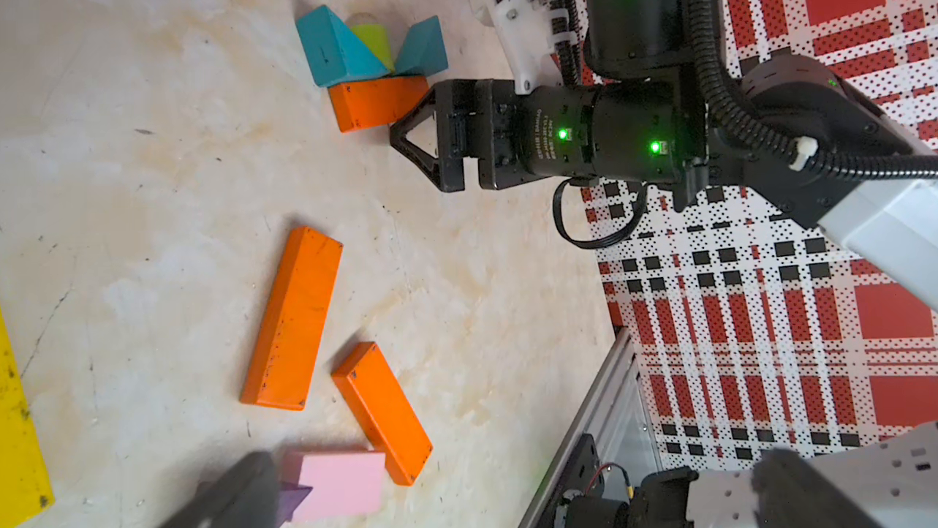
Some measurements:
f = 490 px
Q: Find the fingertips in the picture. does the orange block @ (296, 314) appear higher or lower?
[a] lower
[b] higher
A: b
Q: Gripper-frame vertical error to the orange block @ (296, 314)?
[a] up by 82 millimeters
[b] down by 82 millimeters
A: b
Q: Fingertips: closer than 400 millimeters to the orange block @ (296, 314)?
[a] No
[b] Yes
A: b
